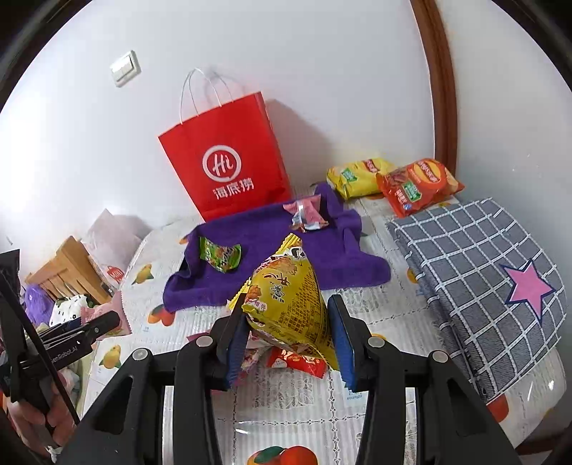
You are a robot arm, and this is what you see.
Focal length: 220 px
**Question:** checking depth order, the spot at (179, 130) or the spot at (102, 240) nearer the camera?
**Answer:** the spot at (179, 130)

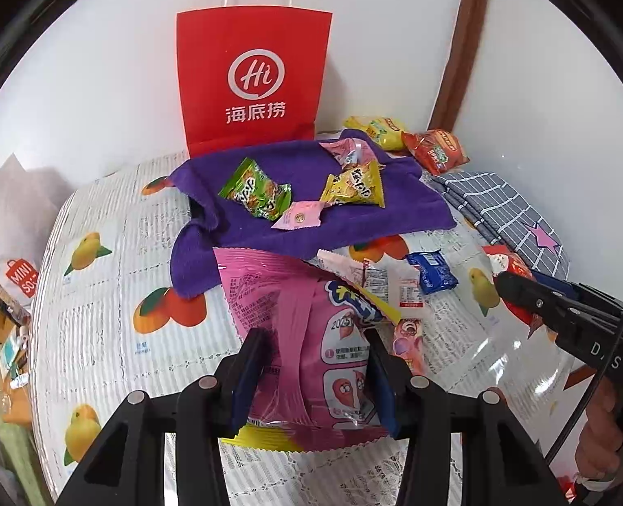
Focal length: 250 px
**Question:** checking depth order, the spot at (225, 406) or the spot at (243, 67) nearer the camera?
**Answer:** the spot at (225, 406)

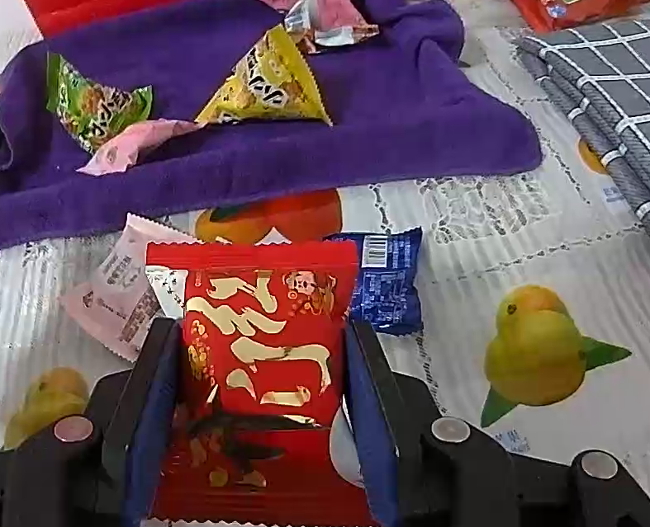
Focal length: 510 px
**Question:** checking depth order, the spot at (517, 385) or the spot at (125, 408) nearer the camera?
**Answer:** the spot at (125, 408)

